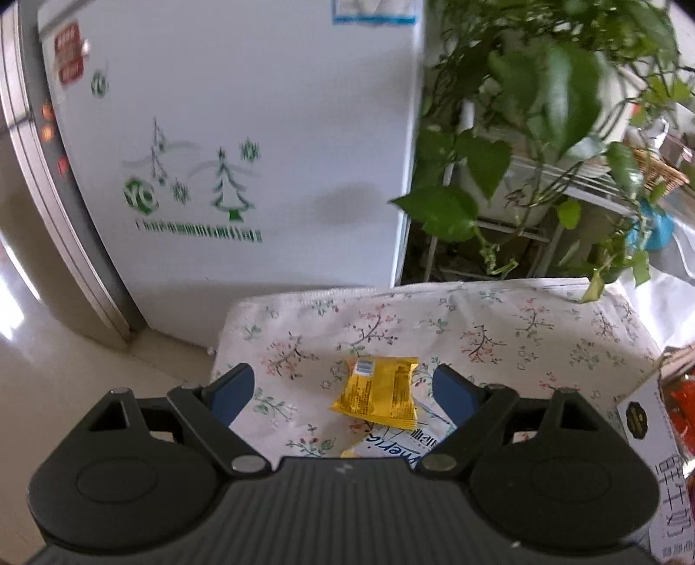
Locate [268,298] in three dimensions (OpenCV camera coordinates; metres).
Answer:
(-0.087, 0.008, 0.370)

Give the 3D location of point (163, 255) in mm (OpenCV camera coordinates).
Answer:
(-273, -55, 435)

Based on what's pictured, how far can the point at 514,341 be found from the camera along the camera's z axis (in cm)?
31.8

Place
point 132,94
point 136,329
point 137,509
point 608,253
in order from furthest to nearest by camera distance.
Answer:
point 136,329
point 608,253
point 132,94
point 137,509

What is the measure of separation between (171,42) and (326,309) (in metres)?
0.335

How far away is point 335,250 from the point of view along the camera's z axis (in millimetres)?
351

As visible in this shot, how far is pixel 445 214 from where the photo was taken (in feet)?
0.803

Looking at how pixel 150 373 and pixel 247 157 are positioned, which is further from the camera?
pixel 150 373

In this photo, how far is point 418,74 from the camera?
0.211 metres

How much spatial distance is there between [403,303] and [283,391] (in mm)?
169

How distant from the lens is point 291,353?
1.026 ft

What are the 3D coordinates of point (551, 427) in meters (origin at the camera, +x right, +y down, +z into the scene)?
(0.053, 0.035, 0.065)

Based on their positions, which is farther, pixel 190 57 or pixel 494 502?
pixel 190 57

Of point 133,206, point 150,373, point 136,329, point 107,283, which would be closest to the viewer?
point 133,206

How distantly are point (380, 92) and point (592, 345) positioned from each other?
36.3 cm

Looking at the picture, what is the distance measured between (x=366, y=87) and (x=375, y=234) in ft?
0.482

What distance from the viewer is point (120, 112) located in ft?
0.900

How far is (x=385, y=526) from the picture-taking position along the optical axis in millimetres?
43

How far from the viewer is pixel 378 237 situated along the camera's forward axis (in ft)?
1.069

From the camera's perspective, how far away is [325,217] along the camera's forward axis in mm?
323

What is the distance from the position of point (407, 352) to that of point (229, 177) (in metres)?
0.258

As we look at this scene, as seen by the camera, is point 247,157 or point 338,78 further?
point 247,157

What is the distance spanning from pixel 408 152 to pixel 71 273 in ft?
1.957
